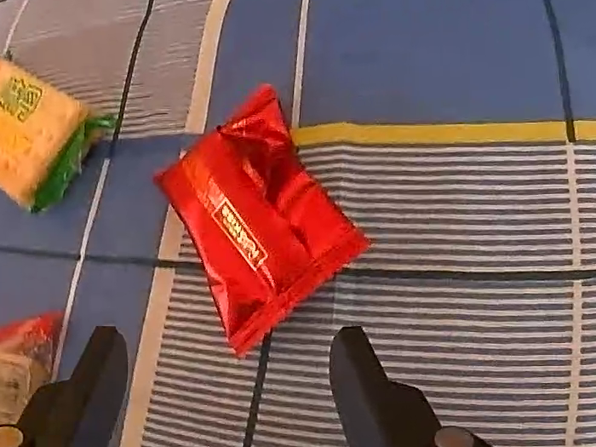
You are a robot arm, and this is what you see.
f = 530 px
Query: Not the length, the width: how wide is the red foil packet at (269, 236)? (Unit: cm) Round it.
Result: Around 4cm across.
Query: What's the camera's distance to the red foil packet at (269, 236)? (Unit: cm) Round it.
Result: Approximately 15cm.
